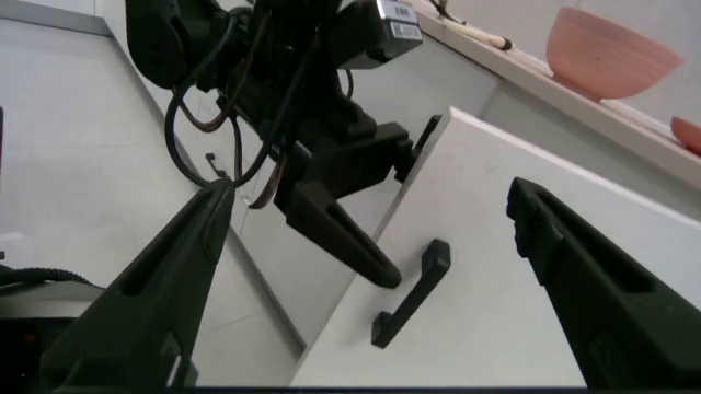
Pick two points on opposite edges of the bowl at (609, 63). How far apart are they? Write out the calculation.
True size ≈ 12.7 cm
Opposite edges: (549, 37), (655, 83)
Size in pixels = sqrt((655 - 549)^2 + (83 - 37)^2) = 116 px
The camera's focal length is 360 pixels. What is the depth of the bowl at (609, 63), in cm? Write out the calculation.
Distance = focal length * true size / size in pixels = 360 * 12.7 / 116 = 39.4 cm
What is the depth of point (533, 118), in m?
0.394
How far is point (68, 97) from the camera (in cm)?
131.8
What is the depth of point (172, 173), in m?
1.204
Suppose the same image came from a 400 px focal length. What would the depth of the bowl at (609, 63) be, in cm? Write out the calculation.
Distance = focal length * true size / size in pixels = 400 * 12.7 / 116 = 43.8 cm
